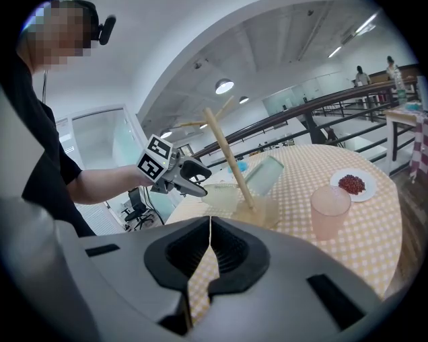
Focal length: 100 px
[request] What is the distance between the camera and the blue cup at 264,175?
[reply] roughly 24.8 cm
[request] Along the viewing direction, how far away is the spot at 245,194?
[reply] roughly 28.3 cm
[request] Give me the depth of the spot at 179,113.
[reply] roughly 469.6 cm
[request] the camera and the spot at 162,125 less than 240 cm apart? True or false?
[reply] false
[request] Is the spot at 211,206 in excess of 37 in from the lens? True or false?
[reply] false
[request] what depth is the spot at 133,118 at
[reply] roughly 136.2 cm
